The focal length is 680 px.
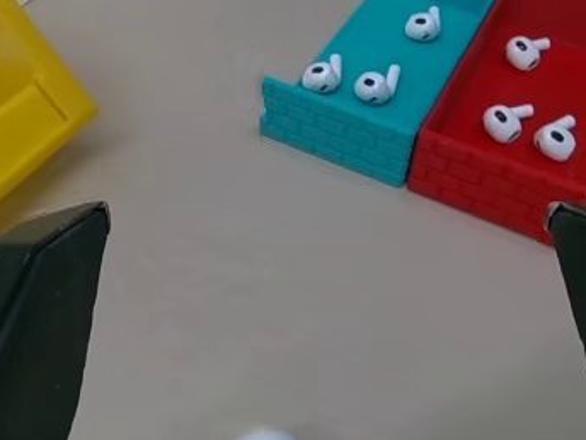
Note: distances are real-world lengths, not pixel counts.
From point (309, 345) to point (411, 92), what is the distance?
0.146m

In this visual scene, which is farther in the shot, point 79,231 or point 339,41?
point 339,41

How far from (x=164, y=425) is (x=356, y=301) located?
0.082m

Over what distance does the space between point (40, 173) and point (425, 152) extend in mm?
160

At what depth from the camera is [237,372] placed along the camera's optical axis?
0.752 ft

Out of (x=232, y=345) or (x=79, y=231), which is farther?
(x=232, y=345)

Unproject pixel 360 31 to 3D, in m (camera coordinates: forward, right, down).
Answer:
(0.351, 0.035, -0.099)

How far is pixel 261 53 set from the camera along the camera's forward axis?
0.338 m

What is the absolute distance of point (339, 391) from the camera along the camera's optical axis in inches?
8.95

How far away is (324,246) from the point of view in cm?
26.6

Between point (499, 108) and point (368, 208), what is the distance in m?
0.079

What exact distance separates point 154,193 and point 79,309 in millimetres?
194

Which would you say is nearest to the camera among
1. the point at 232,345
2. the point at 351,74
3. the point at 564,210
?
the point at 564,210

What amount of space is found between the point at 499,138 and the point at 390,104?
5.2 centimetres

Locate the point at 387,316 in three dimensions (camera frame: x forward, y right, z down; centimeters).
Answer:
(24.7, 3.4, 3.5)

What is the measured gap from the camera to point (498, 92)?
12.85 inches

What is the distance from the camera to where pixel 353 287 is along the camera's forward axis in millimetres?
255

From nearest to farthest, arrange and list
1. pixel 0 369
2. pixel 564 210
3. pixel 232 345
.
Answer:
pixel 0 369, pixel 564 210, pixel 232 345

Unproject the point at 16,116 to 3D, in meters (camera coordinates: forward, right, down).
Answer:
(0.248, -0.105, -0.039)

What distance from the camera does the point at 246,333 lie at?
0.785 ft

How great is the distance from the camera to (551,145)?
0.963ft

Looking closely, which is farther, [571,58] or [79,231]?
[571,58]

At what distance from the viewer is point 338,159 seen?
0.294 metres
